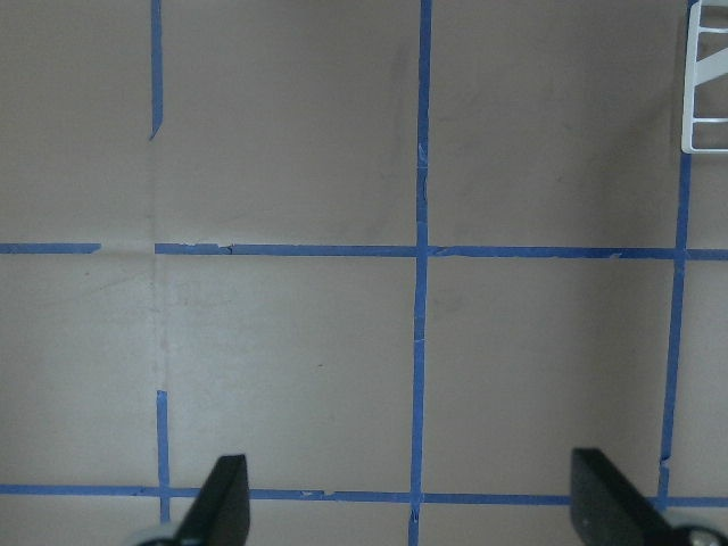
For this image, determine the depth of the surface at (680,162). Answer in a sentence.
From the lens, the surface at (680,162) is about 48.0 centimeters away.
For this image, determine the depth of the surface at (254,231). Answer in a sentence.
From the lens, the surface at (254,231) is about 49.4 centimeters away.
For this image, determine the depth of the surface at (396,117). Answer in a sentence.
From the lens, the surface at (396,117) is about 48.1 centimeters away.
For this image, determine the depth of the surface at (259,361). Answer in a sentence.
From the lens, the surface at (259,361) is about 50.5 centimeters away.
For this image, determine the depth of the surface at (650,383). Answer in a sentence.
From the lens, the surface at (650,383) is about 50.0 centimeters away.
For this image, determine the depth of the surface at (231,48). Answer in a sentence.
From the lens, the surface at (231,48) is about 47.8 centimeters away.
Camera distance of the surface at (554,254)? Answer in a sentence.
The distance from the camera to the surface at (554,254) is 49.0 centimeters.
